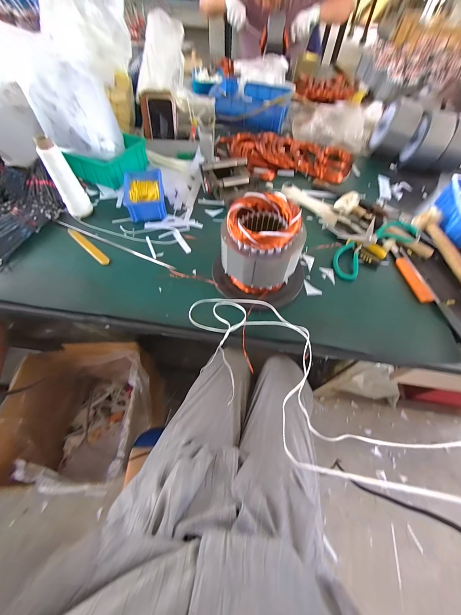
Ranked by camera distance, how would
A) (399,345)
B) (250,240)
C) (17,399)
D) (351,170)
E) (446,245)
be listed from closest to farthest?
1. (250,240)
2. (399,345)
3. (446,245)
4. (17,399)
5. (351,170)

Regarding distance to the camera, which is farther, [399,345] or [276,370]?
[276,370]

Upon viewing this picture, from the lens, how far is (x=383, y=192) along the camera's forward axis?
29.04 inches

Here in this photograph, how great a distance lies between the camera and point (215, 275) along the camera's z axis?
1.675ft

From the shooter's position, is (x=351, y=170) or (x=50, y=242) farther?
(x=351, y=170)

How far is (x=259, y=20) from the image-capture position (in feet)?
4.454

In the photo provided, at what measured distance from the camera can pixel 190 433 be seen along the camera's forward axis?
1.626 ft

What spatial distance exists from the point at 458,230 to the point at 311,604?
77.3 centimetres

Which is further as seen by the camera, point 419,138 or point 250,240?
point 419,138

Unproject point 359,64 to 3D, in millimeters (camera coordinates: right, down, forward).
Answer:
(693, -1301, 1267)

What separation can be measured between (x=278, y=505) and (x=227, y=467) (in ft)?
0.337

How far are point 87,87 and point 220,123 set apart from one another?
0.579 metres

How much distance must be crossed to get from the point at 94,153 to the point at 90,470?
1084 mm

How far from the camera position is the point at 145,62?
27.62 inches

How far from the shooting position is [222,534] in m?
0.279

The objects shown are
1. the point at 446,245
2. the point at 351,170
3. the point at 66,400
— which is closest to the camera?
the point at 446,245

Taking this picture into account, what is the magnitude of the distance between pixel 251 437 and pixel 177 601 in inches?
13.86

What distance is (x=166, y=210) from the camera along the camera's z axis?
2.158ft

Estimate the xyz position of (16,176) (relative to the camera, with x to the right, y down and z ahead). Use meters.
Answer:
(-0.596, -0.363, 0.657)

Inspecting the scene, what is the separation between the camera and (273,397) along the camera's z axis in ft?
1.878

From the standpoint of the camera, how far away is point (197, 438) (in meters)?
0.490

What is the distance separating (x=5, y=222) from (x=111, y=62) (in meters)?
0.590

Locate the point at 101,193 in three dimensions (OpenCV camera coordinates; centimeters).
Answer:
(-37.1, -32.8, 68.3)
